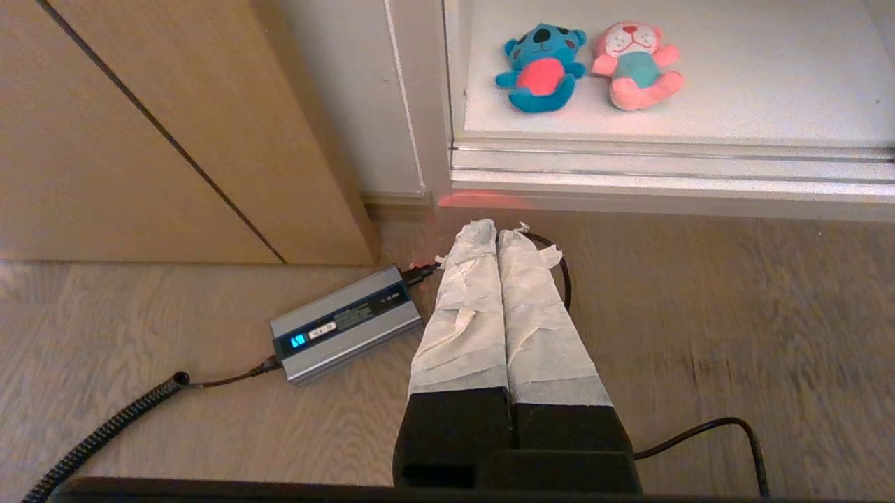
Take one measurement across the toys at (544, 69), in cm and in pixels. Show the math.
Real size ≈ 13.2 cm
Edge pixels: (510, 63), (581, 76)
Size in the image = √((581 − 510)² + (76 − 63)²) = 72 px
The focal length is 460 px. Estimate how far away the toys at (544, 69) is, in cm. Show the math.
Depth = focal length × real size / size in the image = 460 × 13.2 / 72 = 84.3 cm
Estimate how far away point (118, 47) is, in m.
0.387
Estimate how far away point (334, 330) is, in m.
0.713
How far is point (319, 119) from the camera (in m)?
0.500
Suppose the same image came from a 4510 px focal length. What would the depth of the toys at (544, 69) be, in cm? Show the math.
Depth = focal length × real size / size in the image = 4510 × 13.2 / 72 = 826.8 cm
